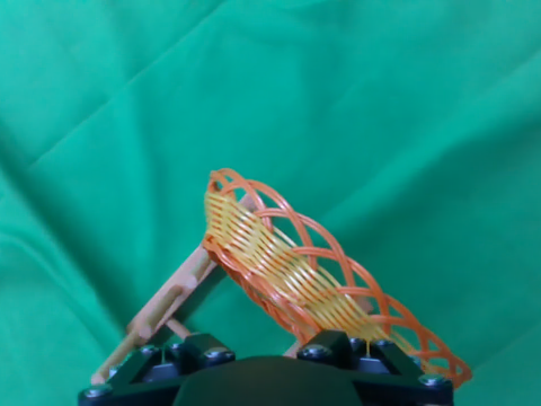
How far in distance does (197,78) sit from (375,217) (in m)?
0.185

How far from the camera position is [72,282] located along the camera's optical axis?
0.434 meters

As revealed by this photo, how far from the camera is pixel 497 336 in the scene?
432 mm

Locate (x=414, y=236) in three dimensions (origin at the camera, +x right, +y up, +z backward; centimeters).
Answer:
(12.0, -2.8, -42.3)

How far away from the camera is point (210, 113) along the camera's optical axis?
1.365 ft

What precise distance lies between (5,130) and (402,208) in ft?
1.100

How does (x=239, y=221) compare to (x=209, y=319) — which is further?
(x=209, y=319)

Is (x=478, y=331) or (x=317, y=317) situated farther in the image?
(x=478, y=331)

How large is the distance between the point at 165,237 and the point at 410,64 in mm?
245

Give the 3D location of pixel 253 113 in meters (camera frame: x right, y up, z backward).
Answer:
(-0.014, 0.073, -0.415)

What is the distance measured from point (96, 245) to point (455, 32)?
1.116ft

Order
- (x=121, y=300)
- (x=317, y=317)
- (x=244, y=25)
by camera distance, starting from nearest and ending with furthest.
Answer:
(x=317, y=317)
(x=244, y=25)
(x=121, y=300)

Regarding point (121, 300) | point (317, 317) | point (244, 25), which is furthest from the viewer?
point (121, 300)

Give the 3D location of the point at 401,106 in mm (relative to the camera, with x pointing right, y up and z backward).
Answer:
(105, 77, -408)

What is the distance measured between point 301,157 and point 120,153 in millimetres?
151

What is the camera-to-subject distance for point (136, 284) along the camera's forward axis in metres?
0.438

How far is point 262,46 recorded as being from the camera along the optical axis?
40.7 cm

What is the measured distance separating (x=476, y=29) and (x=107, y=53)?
0.959 ft

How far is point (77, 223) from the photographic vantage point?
43.3cm

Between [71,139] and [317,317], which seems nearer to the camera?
[317,317]

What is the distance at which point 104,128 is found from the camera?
0.421 metres

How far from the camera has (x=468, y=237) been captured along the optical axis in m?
0.421

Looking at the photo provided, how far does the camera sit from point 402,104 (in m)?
0.407
